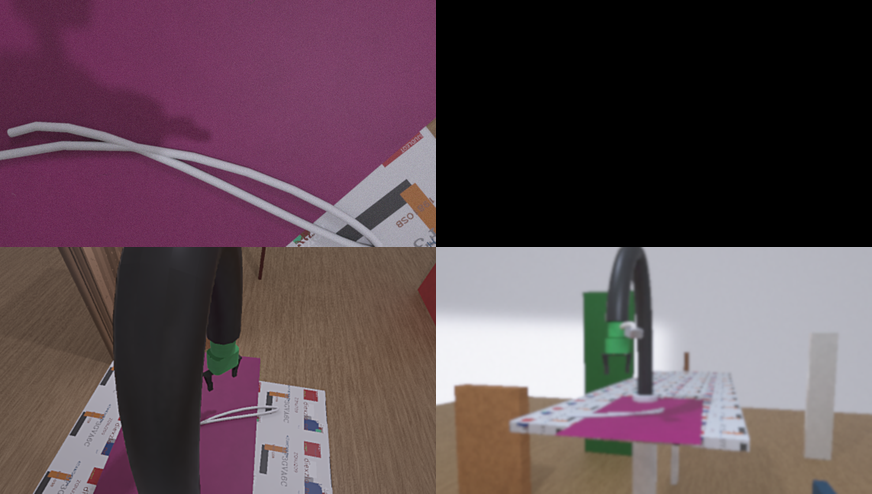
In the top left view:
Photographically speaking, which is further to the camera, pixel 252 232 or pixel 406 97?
pixel 252 232

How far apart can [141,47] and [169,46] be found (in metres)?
0.019

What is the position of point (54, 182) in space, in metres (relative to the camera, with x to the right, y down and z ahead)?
(-0.119, 0.043, 0.235)

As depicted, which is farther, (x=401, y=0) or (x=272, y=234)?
(x=272, y=234)

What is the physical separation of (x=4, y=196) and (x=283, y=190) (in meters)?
0.203

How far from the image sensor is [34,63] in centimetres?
21.5

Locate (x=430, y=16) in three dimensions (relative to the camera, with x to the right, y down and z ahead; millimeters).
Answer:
(138, -70, 211)

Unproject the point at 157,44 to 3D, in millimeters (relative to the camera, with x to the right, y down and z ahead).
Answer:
(-39, -52, 213)

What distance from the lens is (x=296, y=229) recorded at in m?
0.245

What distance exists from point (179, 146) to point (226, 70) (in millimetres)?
63

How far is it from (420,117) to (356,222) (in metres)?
0.088

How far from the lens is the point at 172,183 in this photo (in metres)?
0.236

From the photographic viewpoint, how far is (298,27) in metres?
0.211

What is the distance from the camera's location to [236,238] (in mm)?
247

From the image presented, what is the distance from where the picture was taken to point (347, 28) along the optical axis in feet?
0.695

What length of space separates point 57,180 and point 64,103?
0.190ft

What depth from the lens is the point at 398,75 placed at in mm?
219

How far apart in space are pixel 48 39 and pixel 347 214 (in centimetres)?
24.3

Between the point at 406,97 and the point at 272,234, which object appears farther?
the point at 272,234

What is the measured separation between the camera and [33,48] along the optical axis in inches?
8.38

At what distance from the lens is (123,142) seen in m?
0.222
